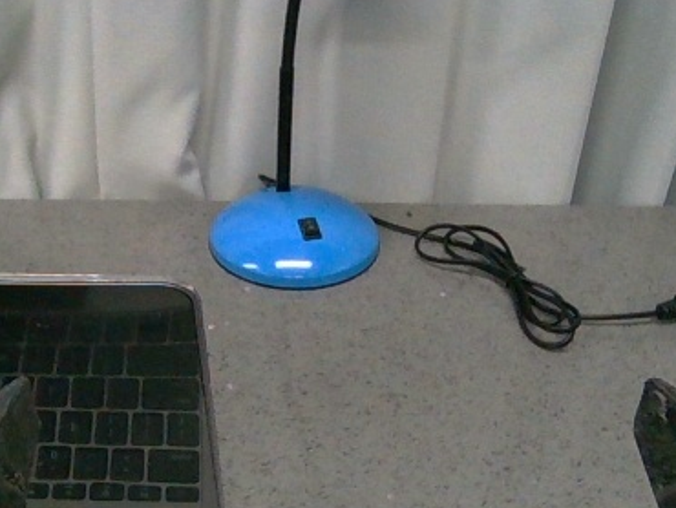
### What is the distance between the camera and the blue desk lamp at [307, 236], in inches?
About 22.4 inches.

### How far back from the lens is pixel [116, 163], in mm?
It's roughly 632 millimetres from the lens.

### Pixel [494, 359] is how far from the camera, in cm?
Roughly 50.5 centimetres.

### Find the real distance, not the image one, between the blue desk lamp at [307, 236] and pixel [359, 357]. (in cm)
Around 11.7 centimetres.

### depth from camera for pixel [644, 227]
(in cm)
67.7 centimetres from the camera.

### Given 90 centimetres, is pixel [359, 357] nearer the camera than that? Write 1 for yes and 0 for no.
1

